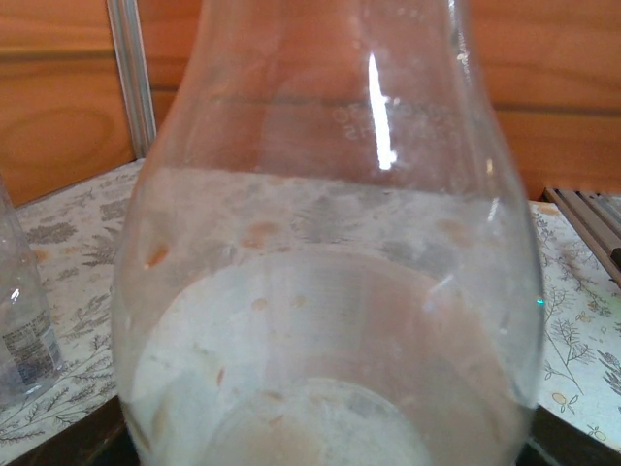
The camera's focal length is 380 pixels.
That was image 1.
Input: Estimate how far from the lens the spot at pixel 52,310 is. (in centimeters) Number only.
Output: 31.7
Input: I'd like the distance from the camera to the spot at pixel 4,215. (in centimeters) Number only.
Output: 21.1
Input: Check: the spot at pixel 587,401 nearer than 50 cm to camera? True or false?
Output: true
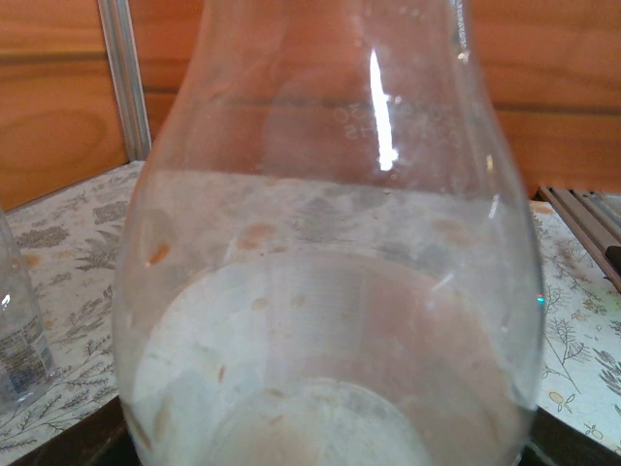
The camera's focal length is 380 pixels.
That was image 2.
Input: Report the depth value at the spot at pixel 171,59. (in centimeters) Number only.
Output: 66.4
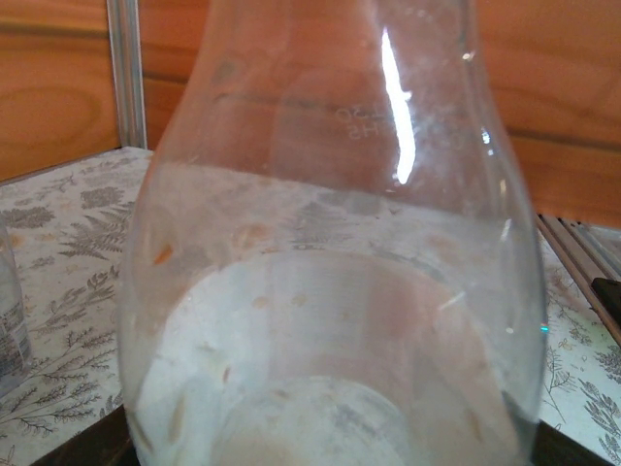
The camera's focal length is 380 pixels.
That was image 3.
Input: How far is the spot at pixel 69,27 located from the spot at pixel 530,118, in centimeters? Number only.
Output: 71.0
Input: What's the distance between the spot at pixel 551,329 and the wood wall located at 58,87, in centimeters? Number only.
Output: 72.5
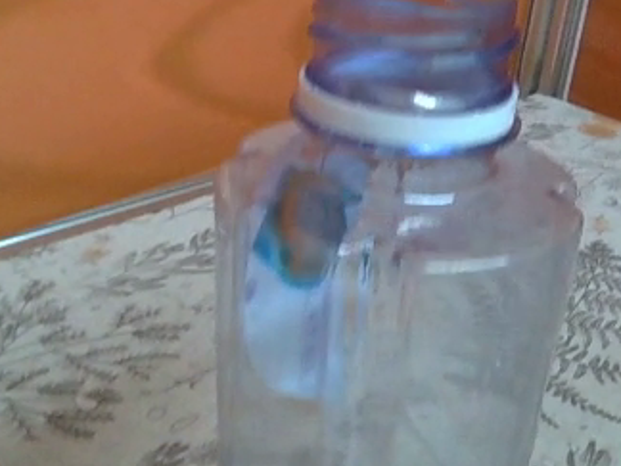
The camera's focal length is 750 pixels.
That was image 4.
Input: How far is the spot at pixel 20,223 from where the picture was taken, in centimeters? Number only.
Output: 41.6
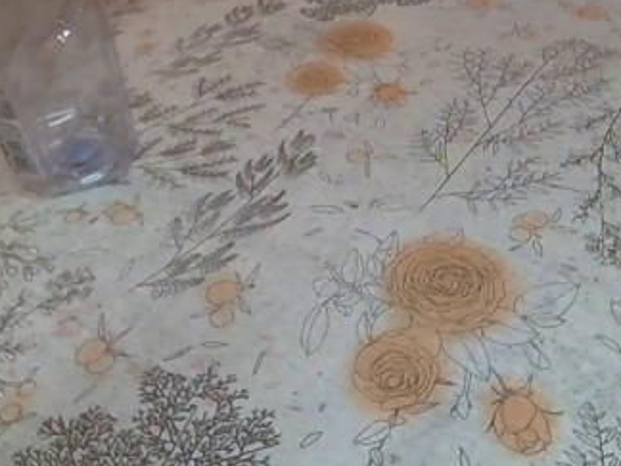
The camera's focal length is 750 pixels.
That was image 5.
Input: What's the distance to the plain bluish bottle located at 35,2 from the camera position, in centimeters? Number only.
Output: 25.7
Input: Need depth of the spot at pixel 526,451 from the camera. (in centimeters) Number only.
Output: 21.4
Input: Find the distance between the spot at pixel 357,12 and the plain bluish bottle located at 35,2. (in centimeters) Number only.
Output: 19.9
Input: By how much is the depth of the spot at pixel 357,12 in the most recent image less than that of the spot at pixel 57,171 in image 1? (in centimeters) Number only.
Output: 19.2
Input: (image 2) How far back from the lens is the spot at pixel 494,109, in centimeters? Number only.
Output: 56.9
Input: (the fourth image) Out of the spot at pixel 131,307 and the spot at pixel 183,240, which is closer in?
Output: spot at pixel 131,307
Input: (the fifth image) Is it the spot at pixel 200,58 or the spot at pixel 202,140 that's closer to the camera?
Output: spot at pixel 202,140
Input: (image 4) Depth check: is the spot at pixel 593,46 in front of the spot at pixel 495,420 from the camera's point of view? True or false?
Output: false
